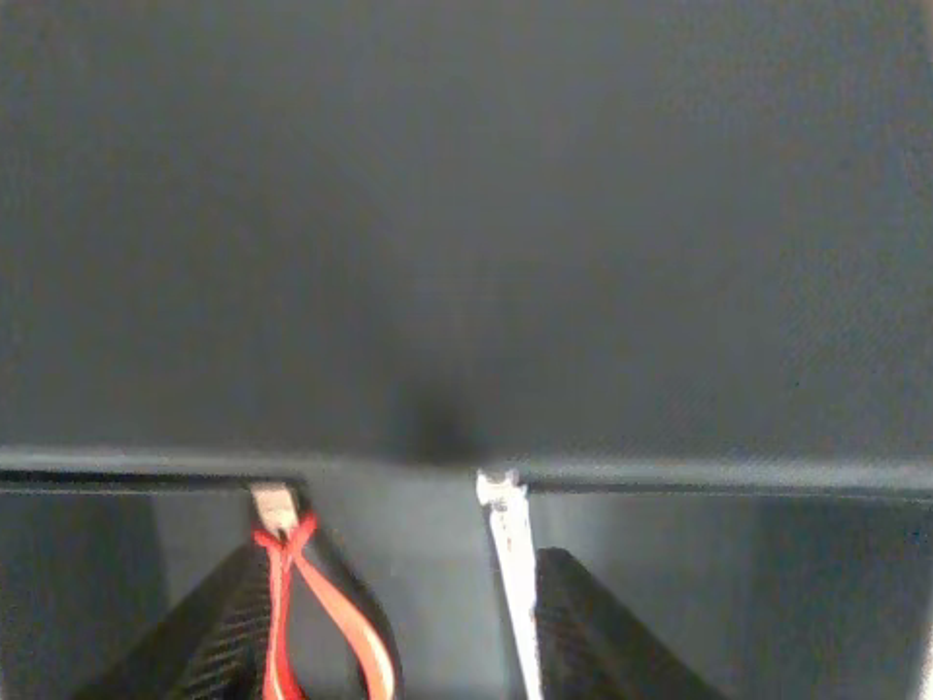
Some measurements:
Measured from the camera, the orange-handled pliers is 21.0 cm away.
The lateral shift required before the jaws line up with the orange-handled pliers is 4.0 cm to the left.
